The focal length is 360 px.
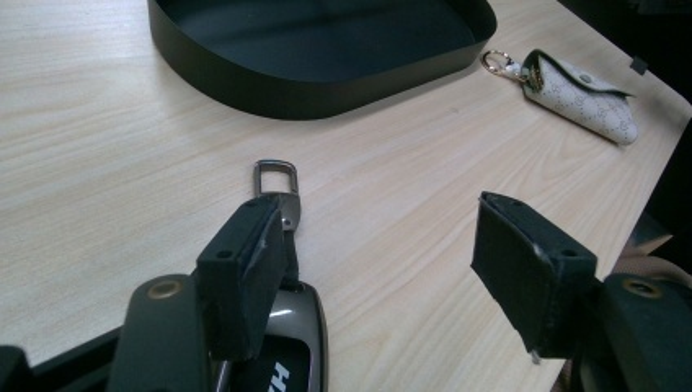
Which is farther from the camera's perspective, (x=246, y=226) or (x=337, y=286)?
(x=337, y=286)

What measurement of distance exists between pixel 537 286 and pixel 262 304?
0.191ft

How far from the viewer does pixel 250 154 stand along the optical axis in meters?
0.184

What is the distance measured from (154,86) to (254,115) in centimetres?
5.4

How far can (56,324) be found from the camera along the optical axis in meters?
0.120

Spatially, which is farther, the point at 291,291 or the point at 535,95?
the point at 535,95

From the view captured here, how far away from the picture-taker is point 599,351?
62mm

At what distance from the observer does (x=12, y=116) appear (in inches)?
6.03

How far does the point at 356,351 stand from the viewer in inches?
5.82

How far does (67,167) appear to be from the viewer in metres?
0.149

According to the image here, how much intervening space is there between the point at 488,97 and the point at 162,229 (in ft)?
0.870

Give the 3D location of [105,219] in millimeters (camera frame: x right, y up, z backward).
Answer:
(-98, -9, -143)

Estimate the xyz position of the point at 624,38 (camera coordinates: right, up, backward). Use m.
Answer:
(0.398, 0.226, -0.503)

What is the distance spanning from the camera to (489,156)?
252mm

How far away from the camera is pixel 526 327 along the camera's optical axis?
0.252 feet

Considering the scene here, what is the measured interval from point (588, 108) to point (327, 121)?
0.241 m

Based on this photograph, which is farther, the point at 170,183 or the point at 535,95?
the point at 535,95

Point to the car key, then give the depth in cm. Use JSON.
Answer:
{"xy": [286, 327], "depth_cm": 12.6}
